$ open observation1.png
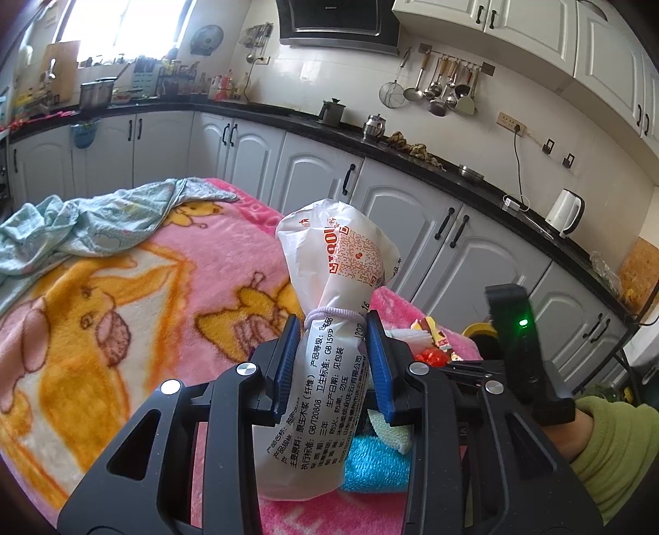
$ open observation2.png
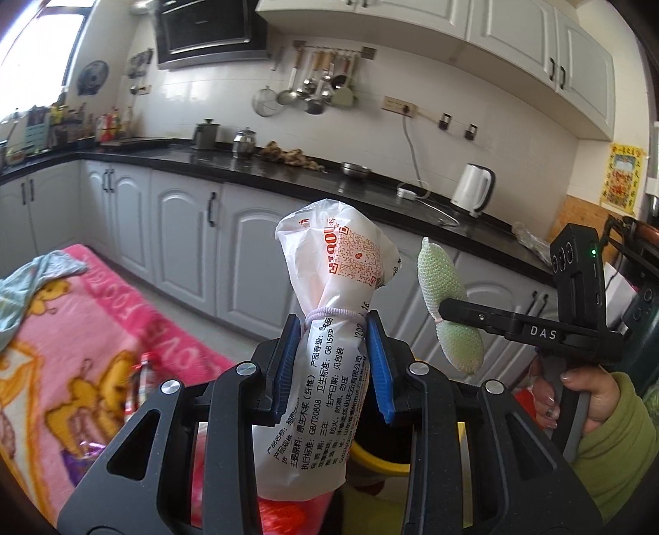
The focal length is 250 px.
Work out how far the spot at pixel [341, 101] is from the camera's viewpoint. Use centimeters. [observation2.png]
100.9
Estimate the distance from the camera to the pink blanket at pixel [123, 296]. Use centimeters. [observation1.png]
24.9
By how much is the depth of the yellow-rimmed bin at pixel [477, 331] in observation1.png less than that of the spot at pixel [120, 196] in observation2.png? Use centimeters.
39.4
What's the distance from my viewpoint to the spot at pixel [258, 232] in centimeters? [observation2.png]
81.4
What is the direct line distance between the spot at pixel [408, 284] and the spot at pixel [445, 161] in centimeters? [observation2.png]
71.7
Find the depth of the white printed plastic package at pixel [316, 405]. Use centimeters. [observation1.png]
8.6
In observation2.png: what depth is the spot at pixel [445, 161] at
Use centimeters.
108.1
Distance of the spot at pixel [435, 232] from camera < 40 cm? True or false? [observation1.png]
false
